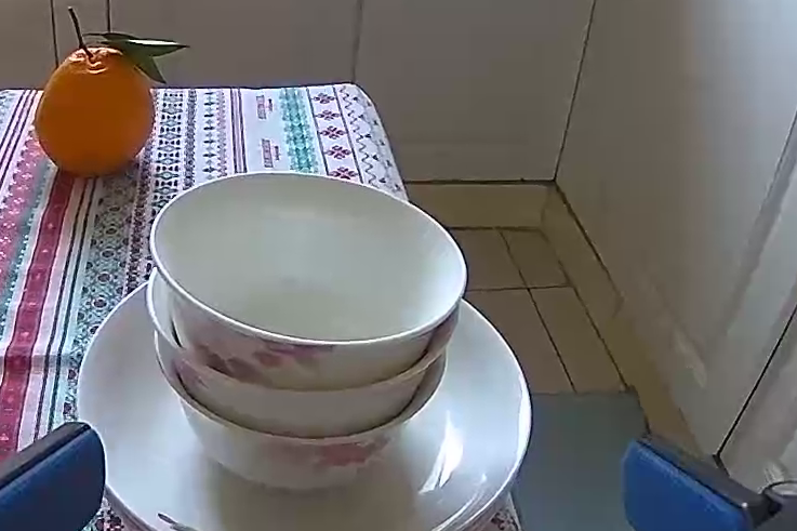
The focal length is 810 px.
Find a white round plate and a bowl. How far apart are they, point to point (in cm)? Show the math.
White round plate: at (450, 462), depth ≈ 31.3 cm
Bowl: at (306, 281), depth ≈ 31.4 cm
Gap across the image ≈ 9.2 cm
Depth gap = 31.4 - 31.3 = 0.1 cm
Straight-line distance = sqrt(gap across the image^2 + depth gap^2) = sqrt(9.2^2 + 0.1^2) = 9.2 cm
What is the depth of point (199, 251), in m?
0.292
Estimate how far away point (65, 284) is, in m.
0.420
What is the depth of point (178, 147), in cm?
54.8
